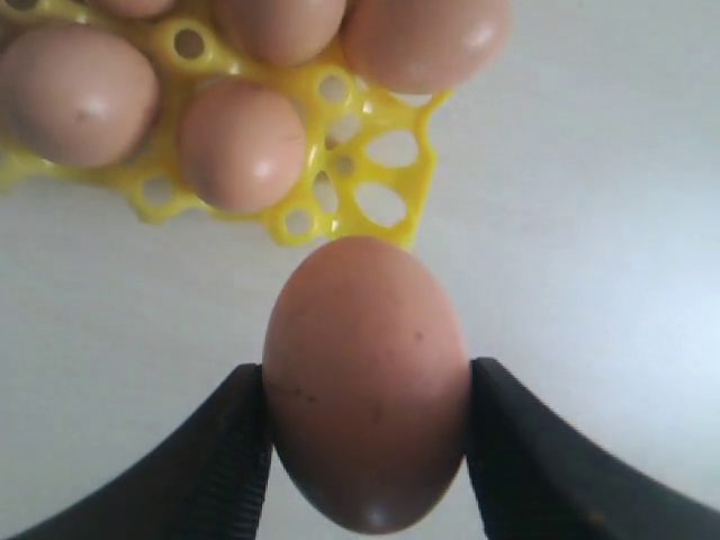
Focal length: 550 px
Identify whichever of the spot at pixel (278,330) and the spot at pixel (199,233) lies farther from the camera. the spot at pixel (199,233)
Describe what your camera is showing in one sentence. A brown egg is held between two black gripper fingers above a pale surface, with more brown eggs sitting in a yellow holder full of holes at the upper left.
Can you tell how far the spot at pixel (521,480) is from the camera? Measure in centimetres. 8 centimetres
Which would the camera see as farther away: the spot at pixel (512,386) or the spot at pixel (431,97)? the spot at pixel (431,97)
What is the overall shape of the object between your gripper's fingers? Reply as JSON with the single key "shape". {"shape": "oval"}
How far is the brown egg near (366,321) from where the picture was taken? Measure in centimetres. 10 centimetres
